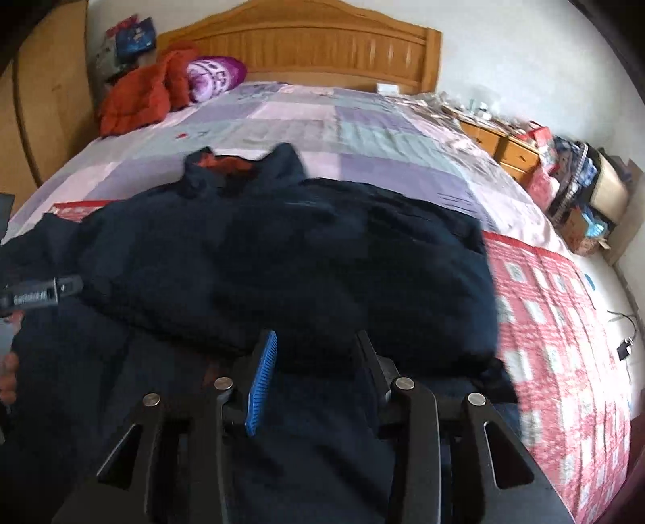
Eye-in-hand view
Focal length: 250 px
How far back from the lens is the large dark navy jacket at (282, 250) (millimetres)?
Estimated at 208 millimetres.

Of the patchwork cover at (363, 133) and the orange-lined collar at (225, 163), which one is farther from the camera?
The farther one is the patchwork cover.

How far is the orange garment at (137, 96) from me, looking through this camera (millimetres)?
Maybe 690 millimetres.

